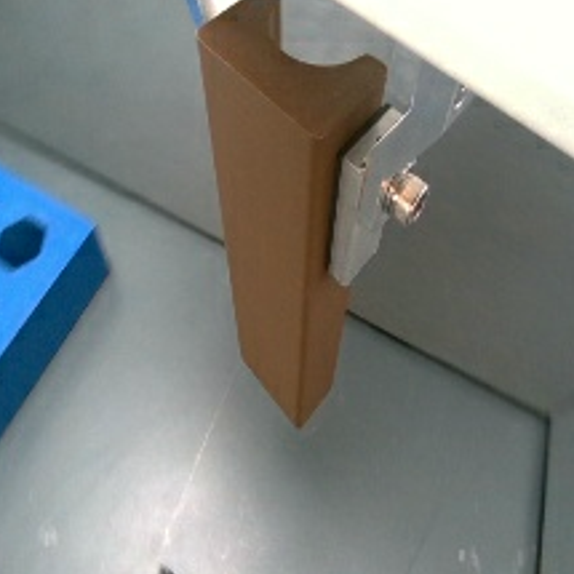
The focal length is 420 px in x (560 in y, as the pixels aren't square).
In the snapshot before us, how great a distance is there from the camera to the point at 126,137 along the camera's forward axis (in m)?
0.419

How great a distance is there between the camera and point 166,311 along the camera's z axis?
1.245 feet

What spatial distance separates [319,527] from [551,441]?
19.2 centimetres

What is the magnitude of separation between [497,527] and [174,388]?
264 millimetres

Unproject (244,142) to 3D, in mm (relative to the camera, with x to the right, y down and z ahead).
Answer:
(-13, -32, 123)

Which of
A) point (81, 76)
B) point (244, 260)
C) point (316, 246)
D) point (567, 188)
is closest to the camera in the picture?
point (316, 246)

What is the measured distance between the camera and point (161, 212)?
42.8 centimetres

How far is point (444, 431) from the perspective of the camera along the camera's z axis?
34.6 centimetres

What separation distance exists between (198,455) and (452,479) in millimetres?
199

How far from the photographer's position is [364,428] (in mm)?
343

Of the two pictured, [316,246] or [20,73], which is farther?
[20,73]

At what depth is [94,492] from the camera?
1.015ft

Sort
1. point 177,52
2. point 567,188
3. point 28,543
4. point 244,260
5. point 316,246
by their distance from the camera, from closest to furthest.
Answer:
1. point 316,246
2. point 244,260
3. point 28,543
4. point 567,188
5. point 177,52

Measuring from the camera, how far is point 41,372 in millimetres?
344

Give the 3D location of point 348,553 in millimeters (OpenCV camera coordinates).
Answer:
(44, 145, 303)

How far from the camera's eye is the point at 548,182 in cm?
32.3

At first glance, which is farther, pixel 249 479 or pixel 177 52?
pixel 177 52

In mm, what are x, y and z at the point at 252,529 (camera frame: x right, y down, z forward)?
(-26, 134, 306)

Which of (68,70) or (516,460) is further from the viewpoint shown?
(68,70)

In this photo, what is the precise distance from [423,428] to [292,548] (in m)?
0.129

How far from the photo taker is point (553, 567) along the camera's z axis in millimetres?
293

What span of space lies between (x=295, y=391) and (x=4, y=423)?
0.875ft

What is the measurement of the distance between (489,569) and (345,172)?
293 mm
